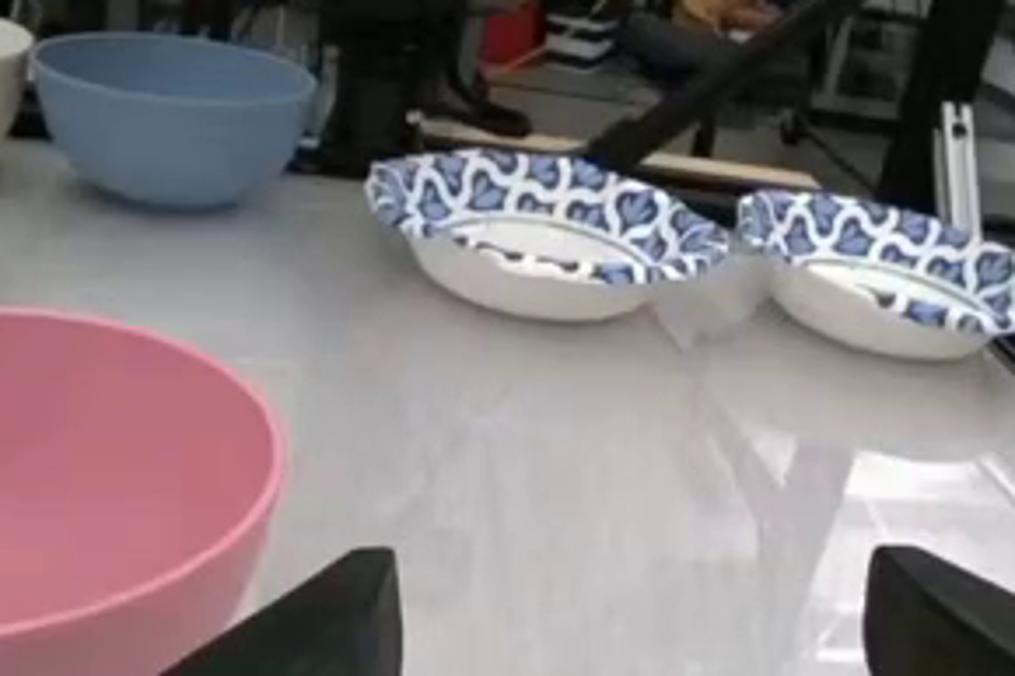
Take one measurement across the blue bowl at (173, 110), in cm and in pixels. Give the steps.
True size ≈ 13.5 cm
Edges: (44, 108), (298, 136)
Apparent size = √((298 - 44)² + (136 - 108)²) = 256 px
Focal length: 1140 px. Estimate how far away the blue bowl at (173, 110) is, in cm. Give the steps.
Distance from the camera = focal length · true size / apparent size = 1140 · 13.5 / 256 = 60.1 cm
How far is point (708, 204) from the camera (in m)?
0.80
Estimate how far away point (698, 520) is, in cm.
43.2
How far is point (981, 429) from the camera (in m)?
0.56
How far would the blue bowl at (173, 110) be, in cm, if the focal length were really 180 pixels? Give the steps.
Distance from the camera = focal length · true size / apparent size = 180 · 13.5 / 256 = 9.5 cm
